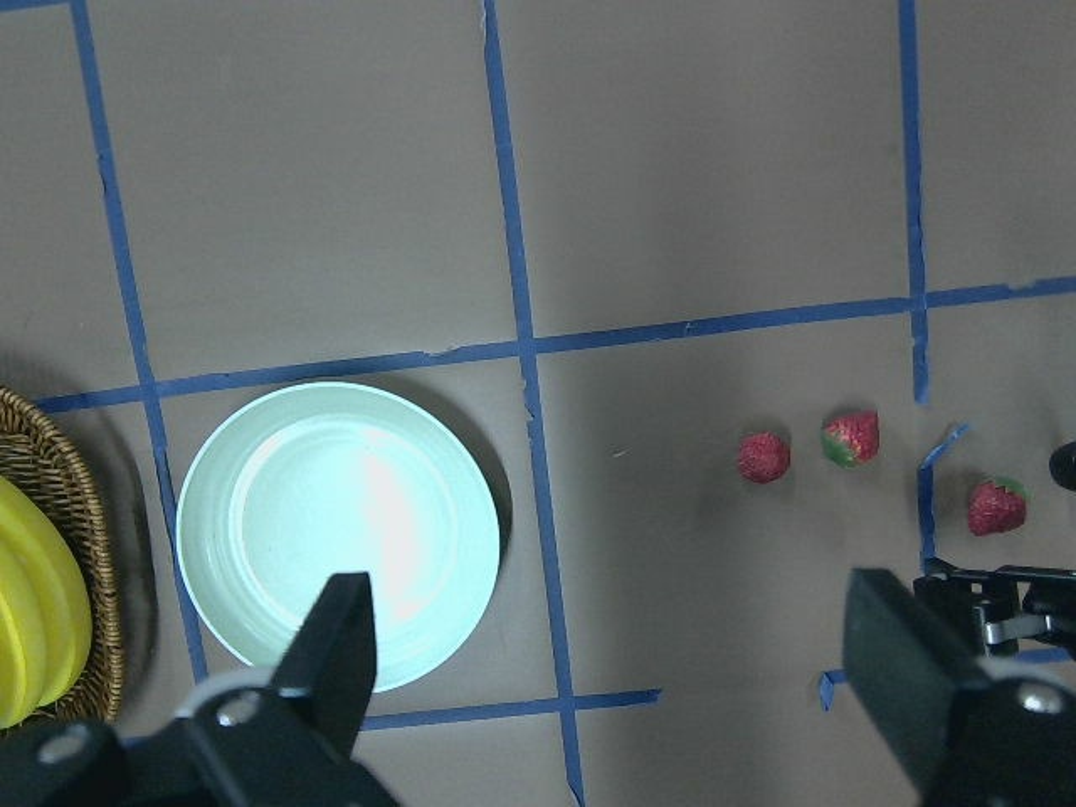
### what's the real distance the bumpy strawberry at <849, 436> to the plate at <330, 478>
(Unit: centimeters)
Approximately 31.6 centimeters.

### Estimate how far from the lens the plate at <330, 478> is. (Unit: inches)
Approximately 19.4 inches.

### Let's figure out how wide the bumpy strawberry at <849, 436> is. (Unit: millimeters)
Approximately 31 millimeters.

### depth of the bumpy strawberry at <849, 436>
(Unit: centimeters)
Approximately 46.1 centimeters.

